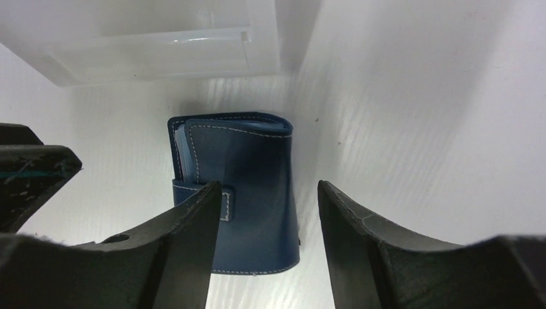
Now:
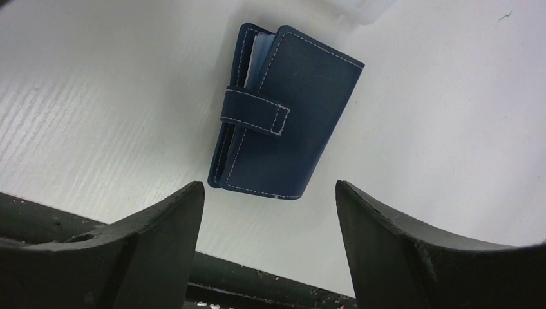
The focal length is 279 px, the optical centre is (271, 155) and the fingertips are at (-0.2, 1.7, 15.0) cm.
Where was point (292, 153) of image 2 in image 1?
[257, 228]
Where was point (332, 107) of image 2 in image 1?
[278, 178]
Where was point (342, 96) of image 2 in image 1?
[281, 164]
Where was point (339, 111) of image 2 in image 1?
[288, 178]
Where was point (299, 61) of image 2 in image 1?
[219, 145]
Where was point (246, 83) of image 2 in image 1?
[184, 176]
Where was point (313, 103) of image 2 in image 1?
[254, 179]
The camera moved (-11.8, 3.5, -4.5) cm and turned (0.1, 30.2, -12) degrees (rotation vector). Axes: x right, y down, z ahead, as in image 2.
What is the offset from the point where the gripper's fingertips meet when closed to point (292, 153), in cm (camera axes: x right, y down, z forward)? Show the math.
Same point in image 1: (257, 228)
Lens distortion: small
Corrected for the turn = (257, 228) rotated by (-0.1, -30.2, 12) degrees = (70, 221)
Parallax in x = 70 - 292 = -222 px
Pixels from centre = 70 - 271 = -201 px
Depth = (focal length * move right - pixels from centre * move ahead) / parallax = (279 * (-11.8) - (-201) * (-4.5)) / (-222) = (-3292.2 - 904.5) / (-222) = -4196.7 / (-222) = 18.9 cm
Right of the camera = (x - centre x) * depth / focal length = (292 - 271) * 18.9 / 279 = 1.4 cm
Down from the camera = (y - centre y) * depth / focal length = (153 - 155) * 18.9 / 279 = -0.1 cm
From the fingertips = (right, down, depth) - fingertips = (1.4, -0.1, 18.9) - (-0.2, 1.7, 15.0) = (1.6, -1.8, 3.9) cm
If I closed now, would that point be between the fingertips? no
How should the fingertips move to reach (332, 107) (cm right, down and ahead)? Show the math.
Same point in image 1: (278, 178)
Lens distortion: small
Corrected for the turn = (278, 178) rotated by (-0.1, -30.2, 12) degrees = (113, 166)
Parallax in x = 113 - 332 = -219 px
Pixels from centre = 113 - 271 = -158 px
Depth = (focal length * move right - pixels from centre * move ahead) / parallax = (279 * (-11.8) - (-158) * (-4.5)) / (-219) = (-3292.2 - 711) / (-219) = -4003.2 / (-219) = 18.3 cm
Right of the camera = (x - centre x) * depth / focal length = (332 - 271) * 18.3 / 279 = 4.0 cm
Down from the camera = (y - centre y) * depth / focal length = (107 - 155) * 18.3 / 279 = -3.1 cm
From the fingertips = (right, down, depth) - fingertips = (4.0, -3.1, 18.3) - (-0.2, 1.7, 15.0) = (4.2, -4.8, 3.3) cm
If I closed now, would that point be between the fingertips? no
